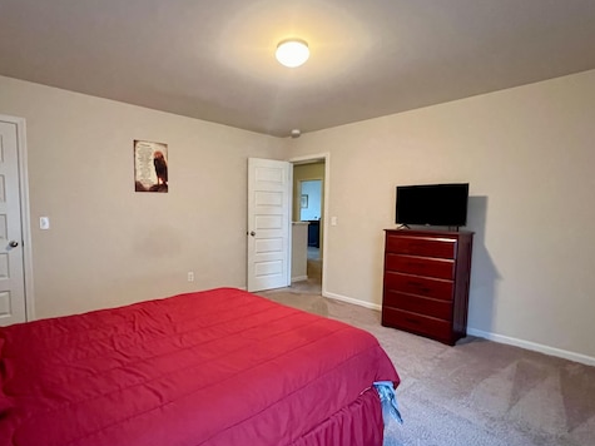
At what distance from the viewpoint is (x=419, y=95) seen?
3387 millimetres

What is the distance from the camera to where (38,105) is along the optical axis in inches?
113

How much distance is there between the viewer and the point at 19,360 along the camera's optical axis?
1233 mm

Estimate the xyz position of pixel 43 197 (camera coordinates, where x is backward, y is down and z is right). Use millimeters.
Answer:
(-2906, -243, -2455)

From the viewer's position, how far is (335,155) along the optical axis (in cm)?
458

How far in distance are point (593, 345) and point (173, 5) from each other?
396 cm

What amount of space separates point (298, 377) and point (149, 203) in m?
3.06

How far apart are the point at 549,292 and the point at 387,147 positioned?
7.07 feet

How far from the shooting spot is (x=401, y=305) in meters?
3.45

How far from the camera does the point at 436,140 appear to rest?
12.1 ft

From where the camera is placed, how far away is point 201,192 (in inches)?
163

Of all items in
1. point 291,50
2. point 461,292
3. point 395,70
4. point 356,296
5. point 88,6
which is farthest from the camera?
point 356,296

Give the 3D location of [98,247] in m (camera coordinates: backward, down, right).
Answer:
(-3.26, 0.27, -2.14)

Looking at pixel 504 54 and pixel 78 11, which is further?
pixel 504 54

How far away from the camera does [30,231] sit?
2837mm

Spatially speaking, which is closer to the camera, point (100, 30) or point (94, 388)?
point (94, 388)

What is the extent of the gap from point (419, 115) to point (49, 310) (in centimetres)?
439

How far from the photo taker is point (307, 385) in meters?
1.32

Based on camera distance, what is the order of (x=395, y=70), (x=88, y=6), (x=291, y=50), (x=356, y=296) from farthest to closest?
(x=356, y=296) > (x=395, y=70) > (x=291, y=50) > (x=88, y=6)

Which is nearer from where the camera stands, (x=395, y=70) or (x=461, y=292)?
(x=395, y=70)

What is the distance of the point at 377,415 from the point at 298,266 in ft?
13.6

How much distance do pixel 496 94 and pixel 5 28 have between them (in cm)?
396

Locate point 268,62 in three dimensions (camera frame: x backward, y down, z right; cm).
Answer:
(-257, -125, -24)
